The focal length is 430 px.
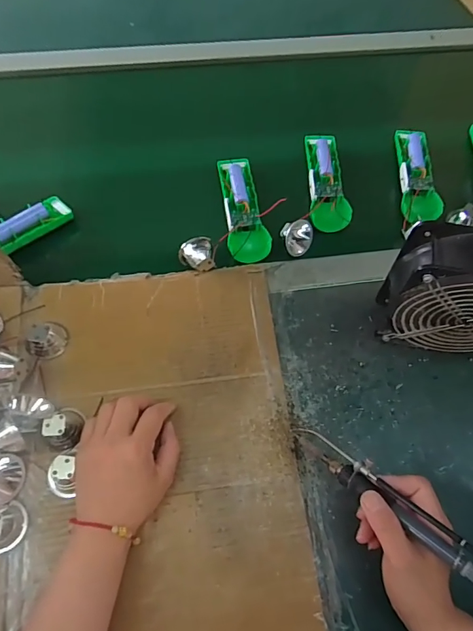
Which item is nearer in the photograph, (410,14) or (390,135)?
(390,135)

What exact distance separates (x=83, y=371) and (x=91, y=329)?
0.160ft

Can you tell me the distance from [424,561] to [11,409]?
37.3 centimetres

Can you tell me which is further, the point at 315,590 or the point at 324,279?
the point at 324,279

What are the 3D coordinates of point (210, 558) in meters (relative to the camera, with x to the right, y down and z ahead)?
(-0.022, 0.215, 0.363)

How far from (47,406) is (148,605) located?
0.198m

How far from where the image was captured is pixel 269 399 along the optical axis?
434mm

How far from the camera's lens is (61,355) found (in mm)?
454

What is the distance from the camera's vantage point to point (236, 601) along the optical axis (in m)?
0.344

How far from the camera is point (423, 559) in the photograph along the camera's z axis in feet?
0.982

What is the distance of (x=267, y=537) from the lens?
371mm

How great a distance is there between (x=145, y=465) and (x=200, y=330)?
0.521ft

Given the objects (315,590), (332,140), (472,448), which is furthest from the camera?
(332,140)

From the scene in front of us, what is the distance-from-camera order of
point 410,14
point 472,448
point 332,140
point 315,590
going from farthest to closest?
1. point 410,14
2. point 332,140
3. point 472,448
4. point 315,590

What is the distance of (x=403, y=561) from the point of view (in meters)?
0.298

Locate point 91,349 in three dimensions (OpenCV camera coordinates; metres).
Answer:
(-0.151, 0.038, 0.463)

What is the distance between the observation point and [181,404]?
435 mm

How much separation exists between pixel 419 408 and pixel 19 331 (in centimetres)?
42.0

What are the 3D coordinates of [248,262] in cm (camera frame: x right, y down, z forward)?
(1.6, -6.1, 51.2)

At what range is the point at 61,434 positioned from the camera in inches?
15.98

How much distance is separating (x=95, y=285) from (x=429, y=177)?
414 millimetres

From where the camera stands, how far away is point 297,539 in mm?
369

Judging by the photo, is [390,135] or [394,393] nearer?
[394,393]
